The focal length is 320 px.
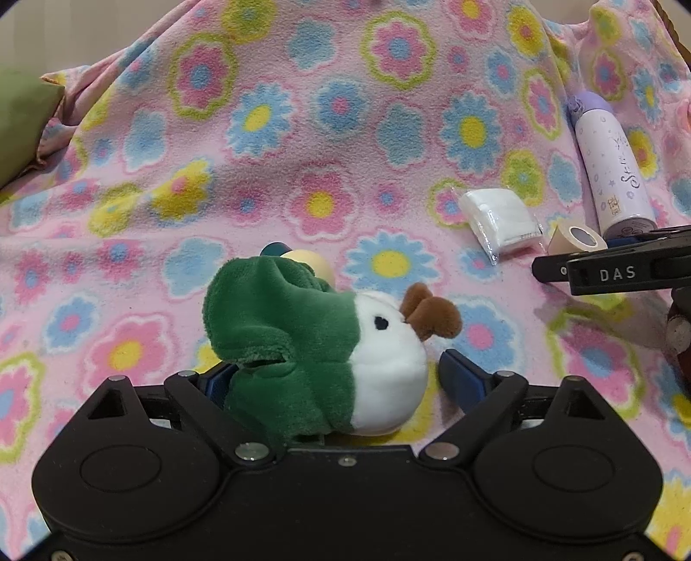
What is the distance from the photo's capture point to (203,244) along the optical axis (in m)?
0.219

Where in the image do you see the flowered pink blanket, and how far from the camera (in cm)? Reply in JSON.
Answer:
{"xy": [302, 130], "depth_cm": 23.7}

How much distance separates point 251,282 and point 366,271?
112 mm

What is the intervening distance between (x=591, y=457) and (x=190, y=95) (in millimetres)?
334

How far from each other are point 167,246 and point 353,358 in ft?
0.586

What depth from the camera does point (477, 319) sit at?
17.3 cm

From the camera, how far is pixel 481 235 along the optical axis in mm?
211

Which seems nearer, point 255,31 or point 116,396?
point 116,396

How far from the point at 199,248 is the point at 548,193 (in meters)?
0.315

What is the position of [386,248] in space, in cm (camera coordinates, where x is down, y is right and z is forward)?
(-2.4, 2.7, 23.1)

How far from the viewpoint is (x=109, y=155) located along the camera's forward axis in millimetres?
237

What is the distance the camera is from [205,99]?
0.231 m

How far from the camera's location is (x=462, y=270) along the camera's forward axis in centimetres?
21.0

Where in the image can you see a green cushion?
[22, 121]

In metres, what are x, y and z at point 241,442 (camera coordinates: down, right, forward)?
(0.036, -0.024, 0.062)

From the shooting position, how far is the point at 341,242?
0.236 m

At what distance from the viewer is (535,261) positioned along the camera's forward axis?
19.5 centimetres

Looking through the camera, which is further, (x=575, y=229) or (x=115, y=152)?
(x=115, y=152)

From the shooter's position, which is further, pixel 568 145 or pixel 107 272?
pixel 568 145
